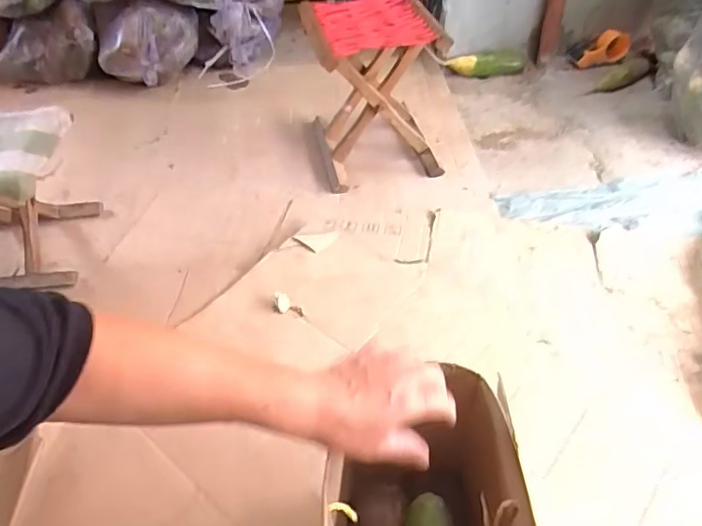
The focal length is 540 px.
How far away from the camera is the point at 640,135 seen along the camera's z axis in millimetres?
1347

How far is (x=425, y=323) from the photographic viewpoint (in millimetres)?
929

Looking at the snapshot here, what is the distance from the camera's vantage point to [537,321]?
92.1 centimetres

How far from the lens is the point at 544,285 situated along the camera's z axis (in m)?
0.992

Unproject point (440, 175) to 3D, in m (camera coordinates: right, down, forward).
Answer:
(0.205, -0.202, 1.258)

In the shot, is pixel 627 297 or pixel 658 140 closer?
pixel 627 297

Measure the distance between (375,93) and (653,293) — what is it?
67.2 centimetres

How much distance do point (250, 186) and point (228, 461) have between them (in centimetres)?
65.1

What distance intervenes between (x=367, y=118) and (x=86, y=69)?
1035 millimetres

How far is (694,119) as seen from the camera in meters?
1.297

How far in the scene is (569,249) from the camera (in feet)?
3.489

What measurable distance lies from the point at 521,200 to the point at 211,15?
1116 millimetres

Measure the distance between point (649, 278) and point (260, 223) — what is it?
759mm

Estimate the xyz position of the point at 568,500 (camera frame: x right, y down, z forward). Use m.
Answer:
(0.286, 0.311, 0.722)

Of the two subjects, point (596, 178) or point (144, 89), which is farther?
point (144, 89)

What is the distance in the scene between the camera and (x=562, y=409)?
79.8cm

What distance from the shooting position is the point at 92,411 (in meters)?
0.352

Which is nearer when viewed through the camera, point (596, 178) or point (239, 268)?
point (239, 268)

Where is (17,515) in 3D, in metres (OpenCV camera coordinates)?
(-0.445, 0.337, 0.719)

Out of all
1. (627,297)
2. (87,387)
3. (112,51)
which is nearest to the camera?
(87,387)

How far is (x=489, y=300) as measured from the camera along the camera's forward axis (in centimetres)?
96.4

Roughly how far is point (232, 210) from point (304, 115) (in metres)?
0.454

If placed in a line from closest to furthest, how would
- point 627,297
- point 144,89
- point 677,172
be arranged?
1. point 627,297
2. point 677,172
3. point 144,89
